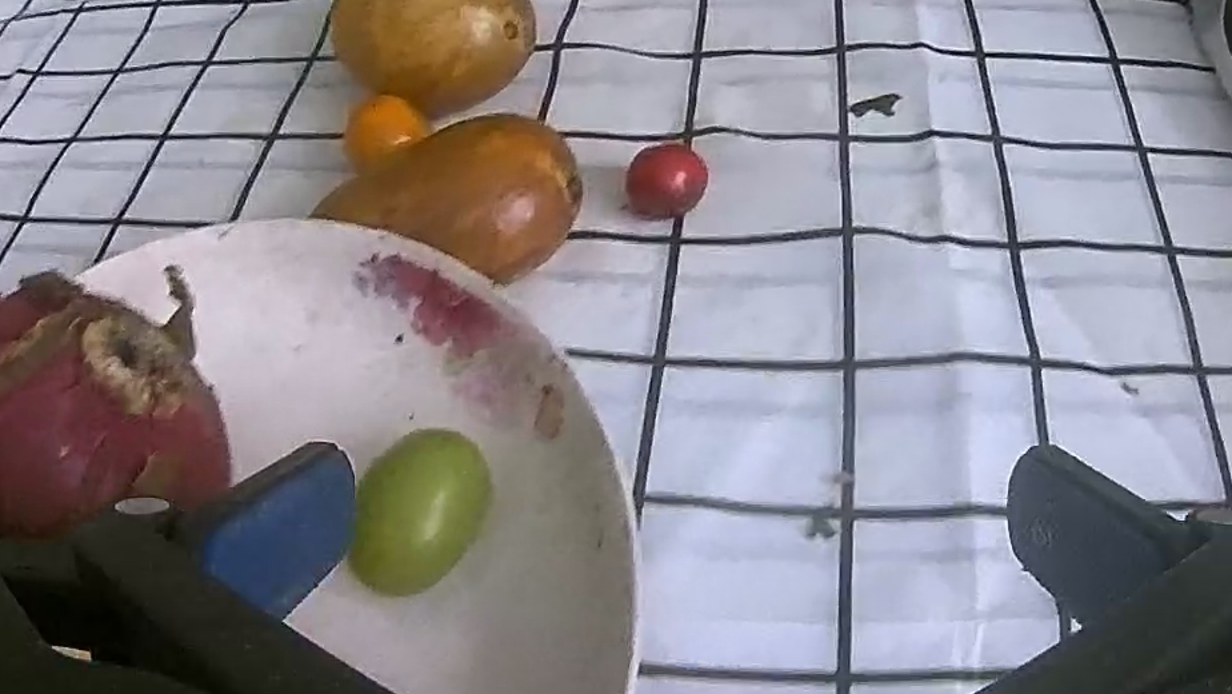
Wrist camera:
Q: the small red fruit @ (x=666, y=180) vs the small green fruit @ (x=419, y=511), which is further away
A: the small red fruit
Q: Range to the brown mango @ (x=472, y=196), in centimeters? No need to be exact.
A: 24 cm
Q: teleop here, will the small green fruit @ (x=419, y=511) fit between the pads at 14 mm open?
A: no
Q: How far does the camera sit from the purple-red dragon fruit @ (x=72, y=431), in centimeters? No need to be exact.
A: 16 cm
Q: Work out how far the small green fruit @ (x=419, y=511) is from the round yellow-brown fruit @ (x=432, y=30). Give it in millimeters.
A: 145 mm
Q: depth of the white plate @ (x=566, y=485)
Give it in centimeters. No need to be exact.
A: 20 cm
